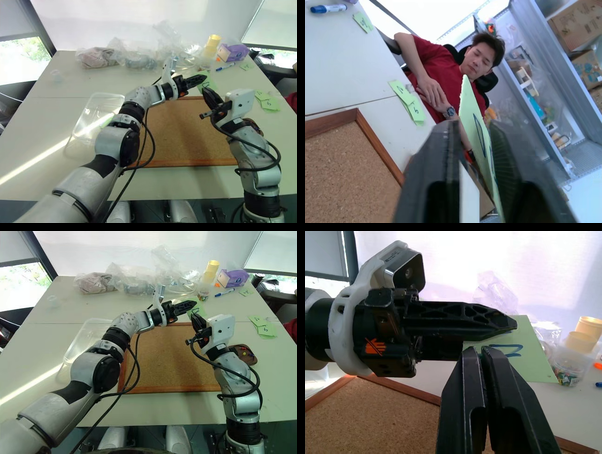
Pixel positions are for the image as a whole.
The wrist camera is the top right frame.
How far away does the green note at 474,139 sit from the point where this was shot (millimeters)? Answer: 87mm
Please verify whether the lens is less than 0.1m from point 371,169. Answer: no
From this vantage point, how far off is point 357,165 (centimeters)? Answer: 22.6cm
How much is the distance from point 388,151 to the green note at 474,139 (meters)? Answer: 0.251m
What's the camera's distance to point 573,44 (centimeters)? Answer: 106.6cm
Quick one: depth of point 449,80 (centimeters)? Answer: 89.0cm
